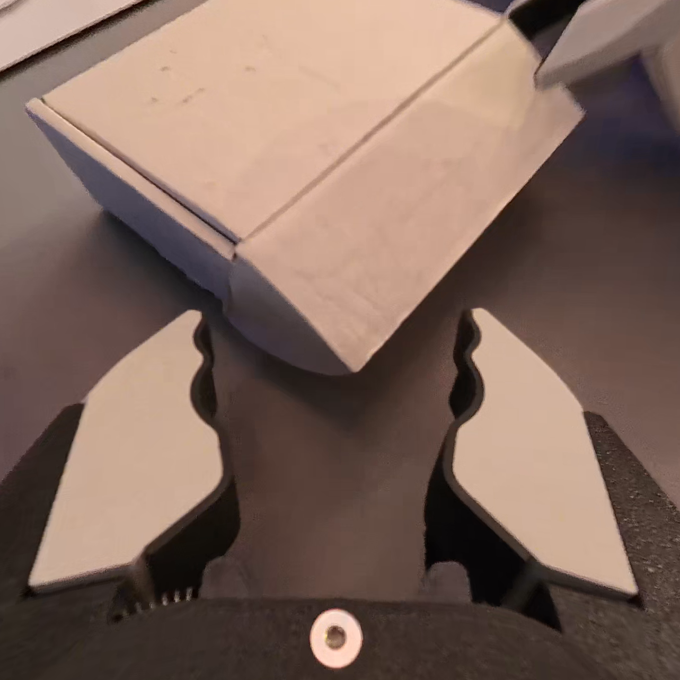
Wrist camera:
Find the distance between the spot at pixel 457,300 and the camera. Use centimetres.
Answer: 19 cm
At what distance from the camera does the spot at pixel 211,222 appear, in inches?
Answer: 5 in
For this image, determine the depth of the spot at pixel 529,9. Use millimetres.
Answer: 180 mm
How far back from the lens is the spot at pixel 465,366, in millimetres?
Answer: 102 mm
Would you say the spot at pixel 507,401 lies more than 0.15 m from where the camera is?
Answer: No
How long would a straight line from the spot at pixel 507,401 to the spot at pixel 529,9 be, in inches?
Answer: 7 in
